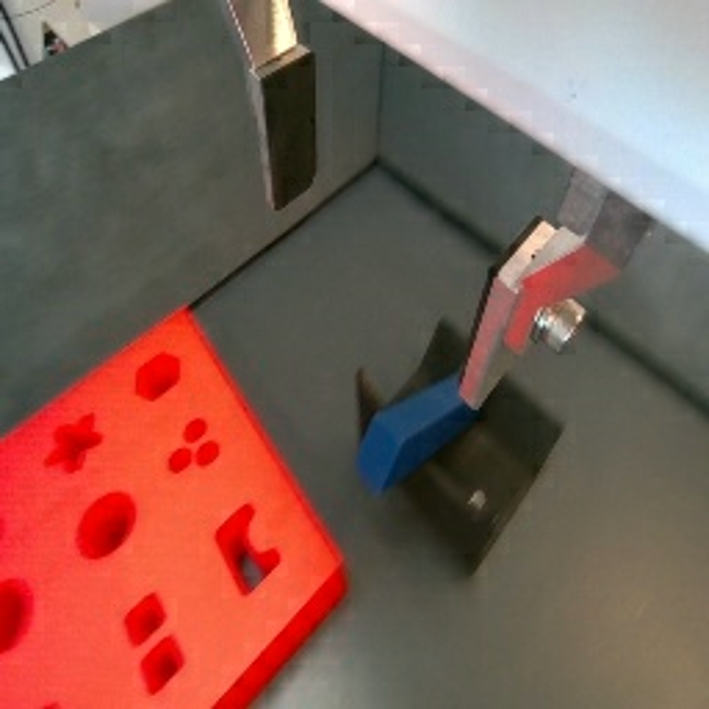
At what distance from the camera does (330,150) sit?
1.712 feet

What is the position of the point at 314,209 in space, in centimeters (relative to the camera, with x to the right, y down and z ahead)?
(-3.8, -13.2, 51.4)

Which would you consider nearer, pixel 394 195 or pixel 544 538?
pixel 544 538

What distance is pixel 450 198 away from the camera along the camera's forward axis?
0.497 meters

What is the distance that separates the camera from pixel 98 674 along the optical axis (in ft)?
0.839

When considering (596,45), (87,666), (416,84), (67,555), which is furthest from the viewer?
(416,84)

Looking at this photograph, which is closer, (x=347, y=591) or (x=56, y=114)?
(x=347, y=591)

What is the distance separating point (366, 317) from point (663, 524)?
0.912 ft

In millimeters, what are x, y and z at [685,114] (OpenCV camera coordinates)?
(43, -23, 55)

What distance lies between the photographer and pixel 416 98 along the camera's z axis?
1.712 ft

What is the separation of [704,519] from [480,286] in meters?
0.234

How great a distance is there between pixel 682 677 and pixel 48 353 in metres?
0.531

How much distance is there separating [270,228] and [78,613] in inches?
12.90

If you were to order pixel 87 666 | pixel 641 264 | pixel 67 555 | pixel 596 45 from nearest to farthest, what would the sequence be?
pixel 596 45, pixel 87 666, pixel 67 555, pixel 641 264

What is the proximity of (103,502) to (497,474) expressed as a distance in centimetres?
29.9

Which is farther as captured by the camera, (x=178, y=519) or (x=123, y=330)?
(x=123, y=330)

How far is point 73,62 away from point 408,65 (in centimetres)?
36.1

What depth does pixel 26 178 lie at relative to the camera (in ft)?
1.265

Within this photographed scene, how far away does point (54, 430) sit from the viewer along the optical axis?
0.339 m

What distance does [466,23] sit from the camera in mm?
73

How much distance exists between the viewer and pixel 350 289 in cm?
45.9

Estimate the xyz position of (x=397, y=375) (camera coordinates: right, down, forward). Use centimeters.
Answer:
(4.8, 1.3, 40.5)

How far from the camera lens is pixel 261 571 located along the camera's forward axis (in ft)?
1.007
